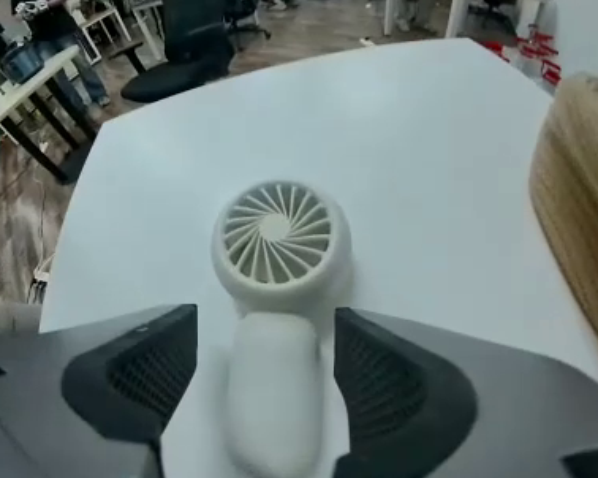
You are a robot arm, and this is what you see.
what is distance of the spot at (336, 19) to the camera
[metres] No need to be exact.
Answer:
2.43 metres
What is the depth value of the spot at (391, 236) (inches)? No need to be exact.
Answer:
8 inches
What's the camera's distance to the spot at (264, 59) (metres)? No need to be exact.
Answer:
1.96 metres
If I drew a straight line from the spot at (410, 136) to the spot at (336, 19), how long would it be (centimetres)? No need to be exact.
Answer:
354 centimetres
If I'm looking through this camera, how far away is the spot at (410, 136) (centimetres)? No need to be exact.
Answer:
25 centimetres
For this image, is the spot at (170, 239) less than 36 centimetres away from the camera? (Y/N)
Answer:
Y
